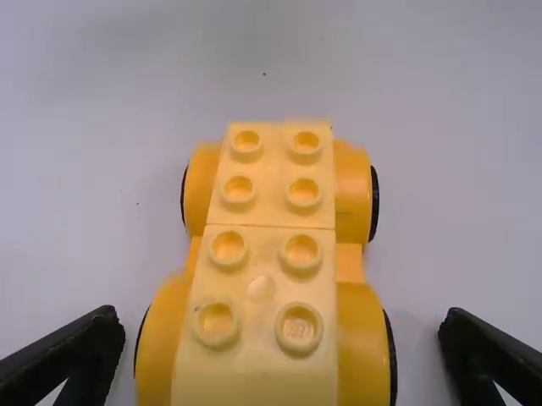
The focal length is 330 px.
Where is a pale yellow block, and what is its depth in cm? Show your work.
Pixel: (258, 346)
Edges: (185, 315), (335, 315)
Size in the image = 335 − 185 = 150 px
Real size ≈ 3.1 cm
Depth = focal length × real size / size in the image = 330 × 3.1 / 150 = 6.8 cm
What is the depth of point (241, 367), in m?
0.063
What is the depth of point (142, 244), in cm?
12.2
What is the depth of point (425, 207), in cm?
12.7
